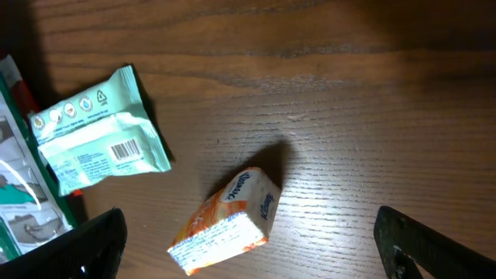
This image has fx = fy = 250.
(1) Reading the camera's view from left to right, is the gripper reached after the barcode?
(A) no
(B) yes
Solution: B
(2) Numbering the items starting from the image's left edge, which gets number 1, the teal packet at [97, 136] or the orange pocket tissue pack?
(A) the teal packet
(B) the orange pocket tissue pack
Solution: A
(3) If the image is covered over from the bottom upward, is the orange pocket tissue pack hidden before the barcode?
(A) no
(B) yes
Solution: B
(4) Looking at a transparency of this image from the side where it reads correctly, is the barcode to the right or left?
(A) right
(B) left
Solution: B
(5) Suppose the image is a map with north at the top. Is the barcode north of the orange pocket tissue pack?
(A) yes
(B) no
Solution: A
